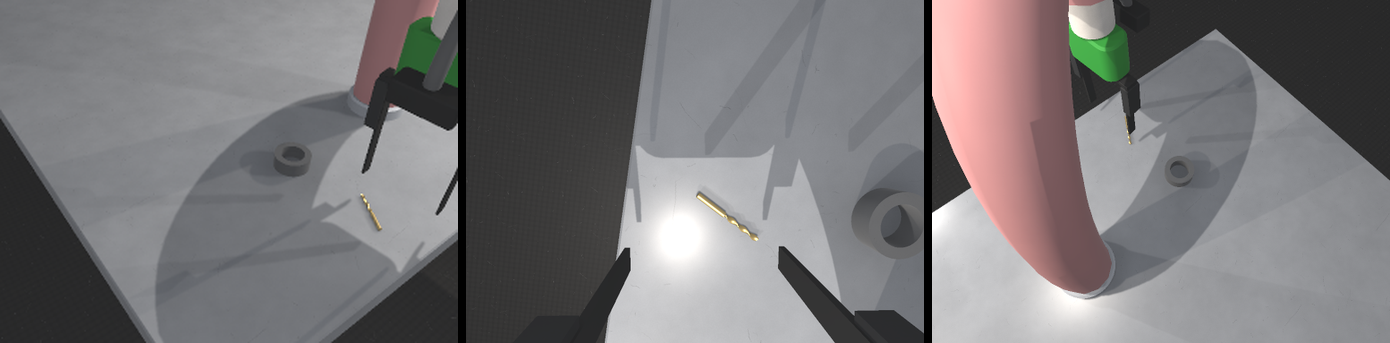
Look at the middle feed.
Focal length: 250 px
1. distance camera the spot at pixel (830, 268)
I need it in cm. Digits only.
20.2
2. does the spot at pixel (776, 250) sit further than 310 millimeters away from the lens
Nope.
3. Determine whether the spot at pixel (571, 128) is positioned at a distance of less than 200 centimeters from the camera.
Yep.
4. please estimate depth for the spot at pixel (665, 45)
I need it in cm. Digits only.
17.9
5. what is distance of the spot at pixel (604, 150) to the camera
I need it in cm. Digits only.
102.1
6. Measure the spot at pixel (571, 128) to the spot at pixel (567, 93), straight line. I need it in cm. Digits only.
13.6
